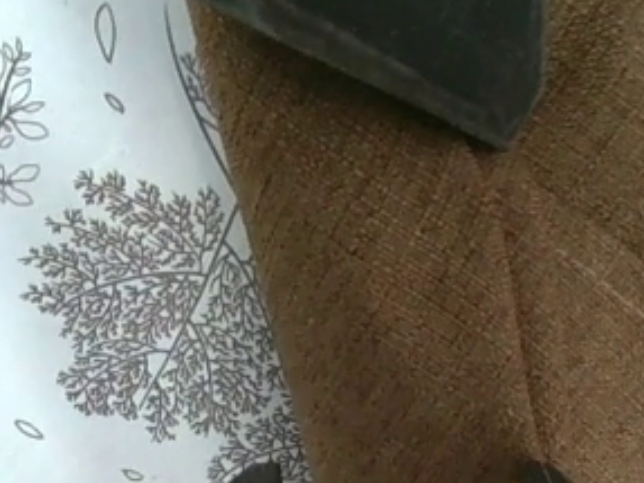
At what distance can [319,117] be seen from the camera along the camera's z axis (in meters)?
0.15

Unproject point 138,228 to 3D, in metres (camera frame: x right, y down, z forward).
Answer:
(-0.032, -0.002, 0.163)

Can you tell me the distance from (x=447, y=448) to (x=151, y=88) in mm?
81

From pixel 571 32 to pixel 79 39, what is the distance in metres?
0.08

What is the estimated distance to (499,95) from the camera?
13.5cm

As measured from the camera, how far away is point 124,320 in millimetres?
167

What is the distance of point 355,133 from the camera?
14.7 centimetres

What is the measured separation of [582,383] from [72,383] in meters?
0.10

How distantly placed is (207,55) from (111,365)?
6.0 cm

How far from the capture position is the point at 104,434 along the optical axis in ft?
0.56

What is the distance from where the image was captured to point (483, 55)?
0.13 metres

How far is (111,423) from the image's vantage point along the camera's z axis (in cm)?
17.1

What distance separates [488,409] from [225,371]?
5.0 centimetres

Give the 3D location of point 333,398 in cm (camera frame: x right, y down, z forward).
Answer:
(0.2, 2.8, 15.5)

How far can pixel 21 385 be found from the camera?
17.1 centimetres

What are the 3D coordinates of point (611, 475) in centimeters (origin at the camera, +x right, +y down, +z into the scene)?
(5.6, 4.5, 16.2)

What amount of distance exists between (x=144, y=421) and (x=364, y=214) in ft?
0.20

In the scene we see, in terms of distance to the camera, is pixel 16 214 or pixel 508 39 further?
pixel 16 214

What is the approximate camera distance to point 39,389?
0.17 meters

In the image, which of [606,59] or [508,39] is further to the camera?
[606,59]
